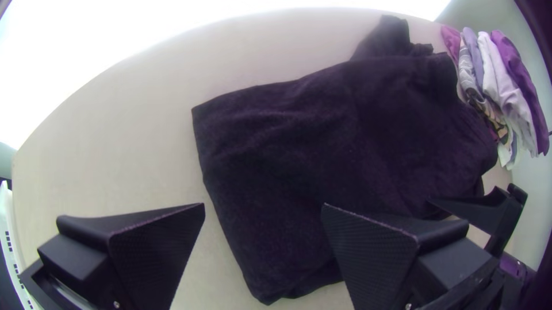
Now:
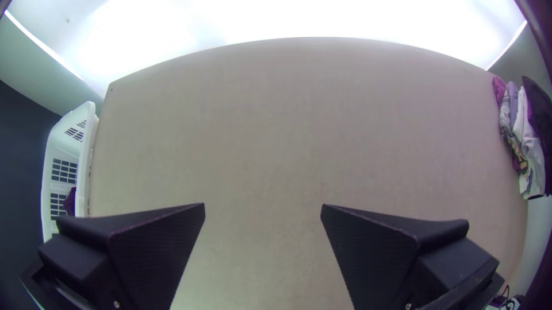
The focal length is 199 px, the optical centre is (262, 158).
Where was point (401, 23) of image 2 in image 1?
out of view
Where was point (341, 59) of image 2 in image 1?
[163, 71]
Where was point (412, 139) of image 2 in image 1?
hidden
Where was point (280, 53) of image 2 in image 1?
[100, 93]
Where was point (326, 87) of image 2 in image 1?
[136, 125]
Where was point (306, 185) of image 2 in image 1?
hidden
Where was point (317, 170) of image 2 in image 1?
hidden
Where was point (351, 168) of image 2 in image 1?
hidden
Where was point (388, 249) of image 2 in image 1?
on the gripper
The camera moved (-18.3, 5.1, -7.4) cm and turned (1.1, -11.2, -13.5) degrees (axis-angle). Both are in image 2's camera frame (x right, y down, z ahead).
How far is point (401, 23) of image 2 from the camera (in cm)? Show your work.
In image 1: out of view, so can't triangulate
Estimated depth ≈ 41.1 cm
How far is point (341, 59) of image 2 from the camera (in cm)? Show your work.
In image 1: (163, 71)
Lens distortion: too large to triangulate
Estimated depth ≈ 28.6 cm
